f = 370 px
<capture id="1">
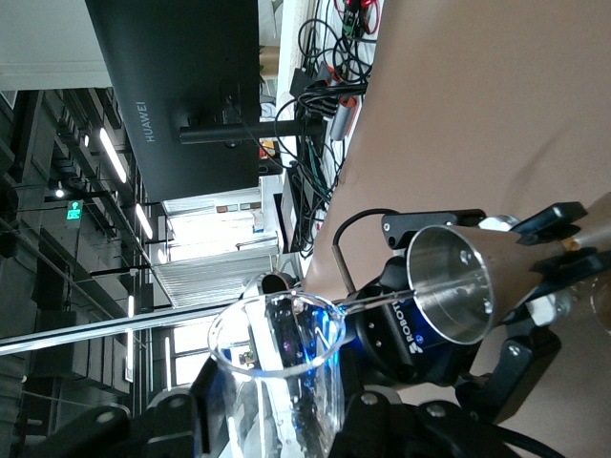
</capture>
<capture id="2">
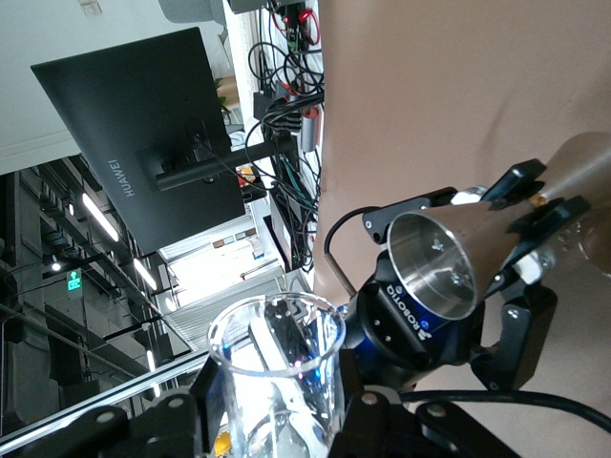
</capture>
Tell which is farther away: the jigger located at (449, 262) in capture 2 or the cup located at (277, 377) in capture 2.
the jigger
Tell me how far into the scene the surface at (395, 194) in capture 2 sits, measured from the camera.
501 millimetres
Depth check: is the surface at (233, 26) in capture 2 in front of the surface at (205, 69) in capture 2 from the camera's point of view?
nope
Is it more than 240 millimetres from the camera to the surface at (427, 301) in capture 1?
nope
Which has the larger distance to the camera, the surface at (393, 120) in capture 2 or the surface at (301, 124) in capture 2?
the surface at (301, 124) in capture 2
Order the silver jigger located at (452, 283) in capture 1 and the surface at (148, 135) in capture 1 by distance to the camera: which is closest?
the silver jigger located at (452, 283) in capture 1
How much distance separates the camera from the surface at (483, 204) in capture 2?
183 millimetres
